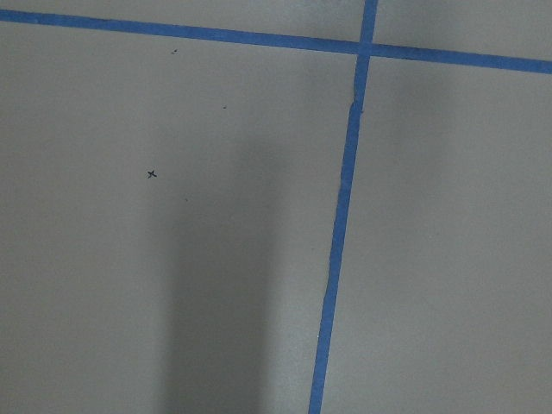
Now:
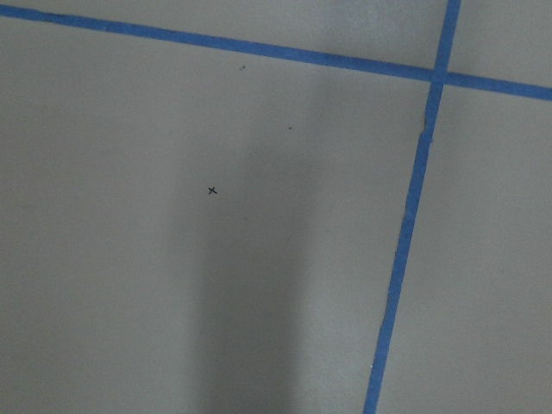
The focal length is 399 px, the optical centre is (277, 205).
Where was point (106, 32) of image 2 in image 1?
[38, 24]
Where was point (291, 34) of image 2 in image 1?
[220, 15]
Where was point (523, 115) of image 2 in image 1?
[447, 81]
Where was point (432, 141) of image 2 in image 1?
[362, 111]
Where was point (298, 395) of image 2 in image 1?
[251, 369]
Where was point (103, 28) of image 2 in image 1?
[36, 21]
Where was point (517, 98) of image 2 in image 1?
[441, 65]
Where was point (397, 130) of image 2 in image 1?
[328, 104]
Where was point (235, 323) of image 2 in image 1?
[185, 304]
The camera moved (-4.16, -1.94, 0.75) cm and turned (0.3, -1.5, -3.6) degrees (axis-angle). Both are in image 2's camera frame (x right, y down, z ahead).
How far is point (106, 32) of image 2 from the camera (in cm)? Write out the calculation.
Same point in image 1: (38, 24)
Lens distortion: small
With the camera's turn undone = (38, 24) rotated by (-0.3, 1.5, 3.6) degrees = (64, 15)
Parallax in x = 64 − 106 = -42 px
Pixels from centre = 64 − 277 = -213 px
Depth = (focal length × move right − pixels from centre × move ahead) ÷ parallax = (399 × (-4.16) − (-213) × 0.75) ÷ (-42) = (-1659.84 − (-159.75)) ÷ (-42) = -1500.09 ÷ (-42) = 35.7 cm
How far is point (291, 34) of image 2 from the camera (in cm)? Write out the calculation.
Same point in image 1: (220, 15)
Lens distortion: small
With the camera's turn undone = (220, 15) rotated by (-0.3, 1.5, 3.6) degrees = (243, 15)
Parallax in x = 243 − 291 = -48 px
Pixels from centre = 243 − 277 = -34 px
Depth = (focal length × move right − pixels from centre × move ahead) ÷ parallax = (399 × (-4.16) − (-34) × 0.75) ÷ (-48) = (-1659.84 − (-25.5)) ÷ (-48) = -1634.34 ÷ (-48) = 34.0 cm
